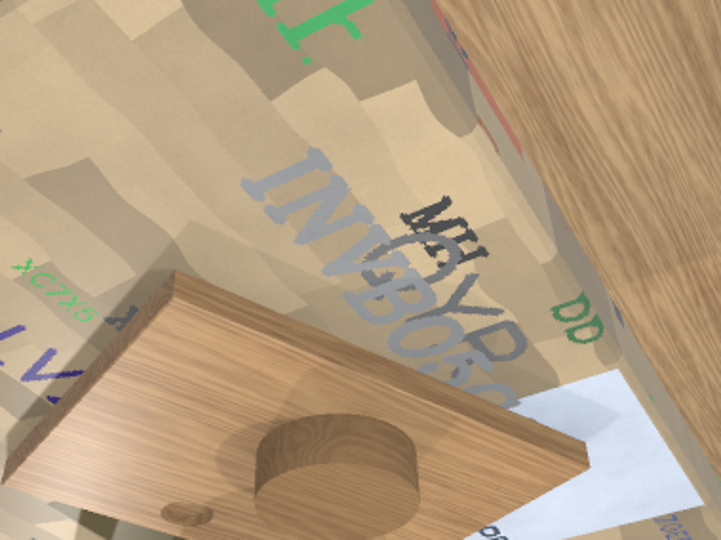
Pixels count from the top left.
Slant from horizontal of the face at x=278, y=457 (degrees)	90
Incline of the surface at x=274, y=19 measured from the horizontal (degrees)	0
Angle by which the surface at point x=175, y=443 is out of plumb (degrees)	90
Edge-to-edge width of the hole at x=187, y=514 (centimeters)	2
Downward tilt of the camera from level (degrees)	41
